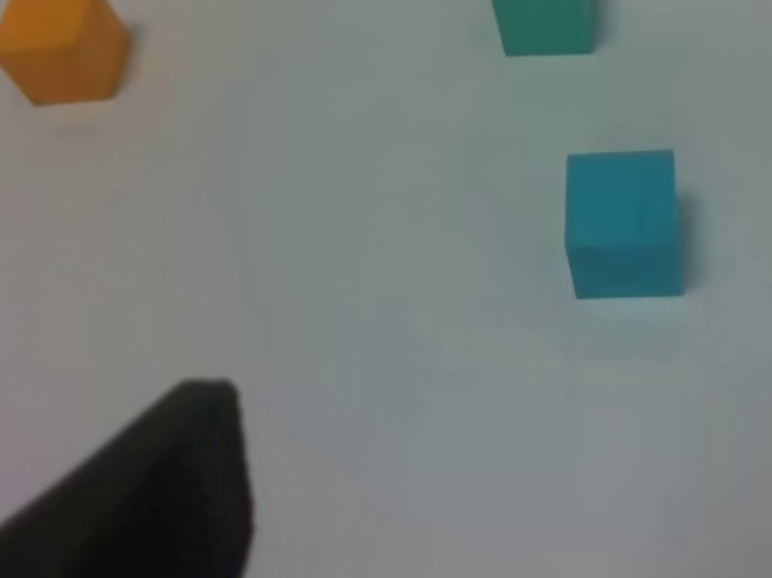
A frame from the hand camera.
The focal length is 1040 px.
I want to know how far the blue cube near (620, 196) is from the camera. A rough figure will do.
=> 14 inches
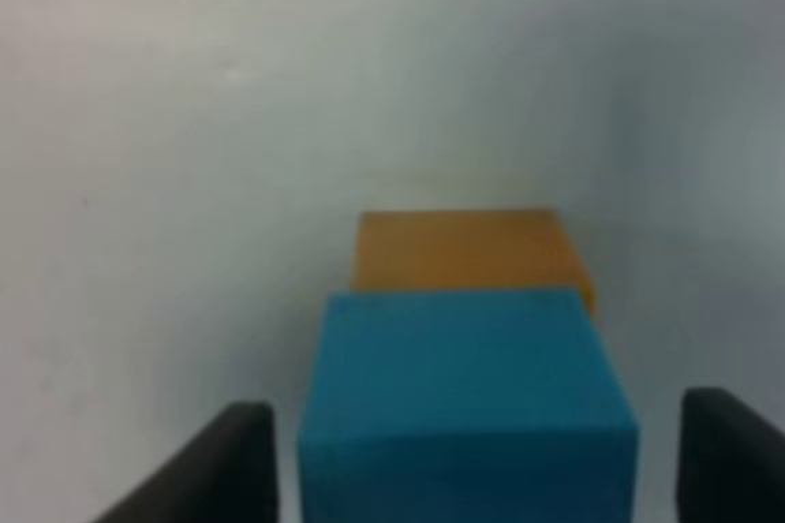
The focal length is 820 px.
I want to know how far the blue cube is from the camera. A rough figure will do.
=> 4 inches
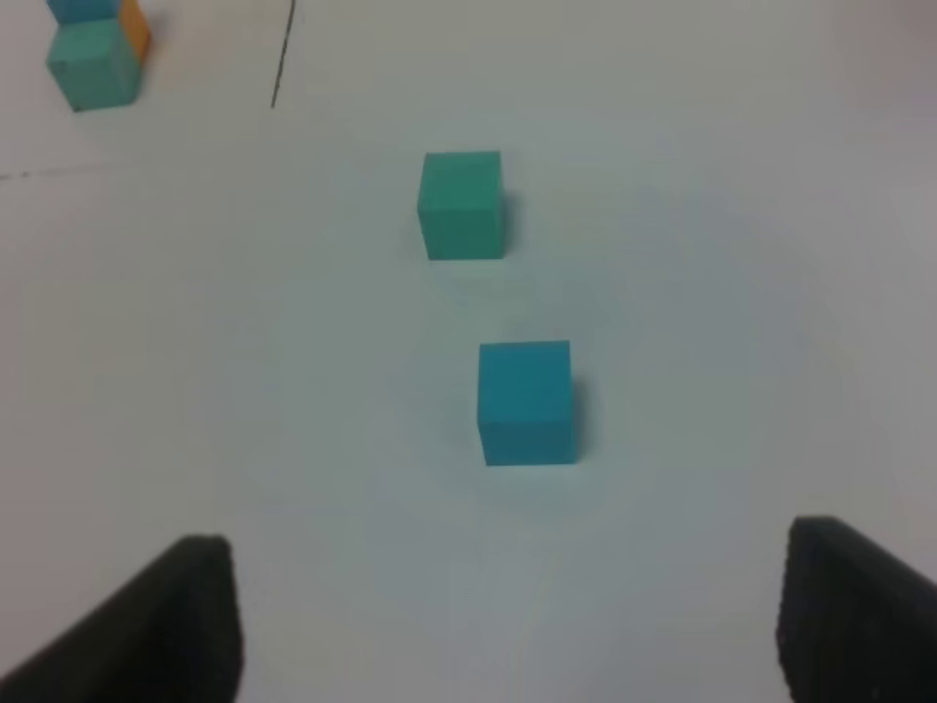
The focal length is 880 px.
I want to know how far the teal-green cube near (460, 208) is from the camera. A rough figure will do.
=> 17 inches
